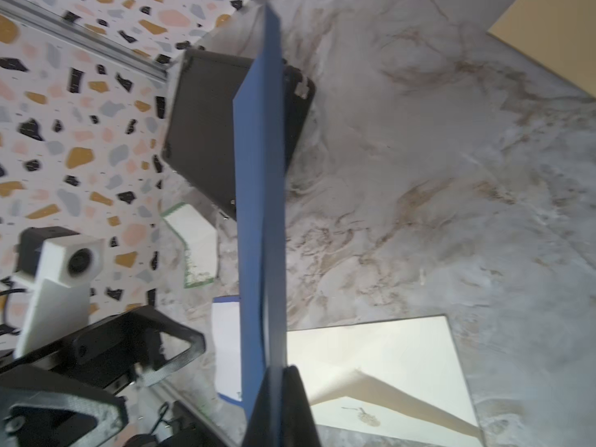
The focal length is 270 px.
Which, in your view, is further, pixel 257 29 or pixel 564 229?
pixel 257 29

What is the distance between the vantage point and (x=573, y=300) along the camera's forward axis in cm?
22.0

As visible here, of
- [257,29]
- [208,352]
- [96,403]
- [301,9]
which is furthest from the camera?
[208,352]

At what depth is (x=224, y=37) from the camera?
1.773 ft

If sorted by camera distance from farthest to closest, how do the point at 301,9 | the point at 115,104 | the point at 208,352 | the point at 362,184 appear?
1. the point at 115,104
2. the point at 208,352
3. the point at 301,9
4. the point at 362,184

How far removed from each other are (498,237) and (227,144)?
343mm

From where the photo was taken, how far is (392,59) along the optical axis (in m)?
0.317

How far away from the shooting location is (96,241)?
0.675ft

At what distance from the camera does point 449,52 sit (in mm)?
281

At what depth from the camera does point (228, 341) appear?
476 mm

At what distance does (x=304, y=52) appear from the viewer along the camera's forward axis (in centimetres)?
39.8

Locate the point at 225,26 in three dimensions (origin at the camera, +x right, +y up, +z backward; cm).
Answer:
(-14.6, 36.8, -54.4)

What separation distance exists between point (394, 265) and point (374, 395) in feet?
0.455

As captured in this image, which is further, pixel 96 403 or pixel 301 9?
pixel 301 9

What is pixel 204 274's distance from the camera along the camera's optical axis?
1.747 ft

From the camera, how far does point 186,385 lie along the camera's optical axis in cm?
56.4

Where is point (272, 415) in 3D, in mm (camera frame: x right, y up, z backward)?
(-7, -46, -71)

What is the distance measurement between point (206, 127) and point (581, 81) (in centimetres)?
43.2

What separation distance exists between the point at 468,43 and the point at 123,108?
2.417ft

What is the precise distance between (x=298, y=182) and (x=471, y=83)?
0.217m

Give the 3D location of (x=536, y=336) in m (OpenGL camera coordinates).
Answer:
(0.192, -0.085, -0.232)

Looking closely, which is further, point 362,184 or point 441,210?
point 362,184

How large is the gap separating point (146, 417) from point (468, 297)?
0.782m
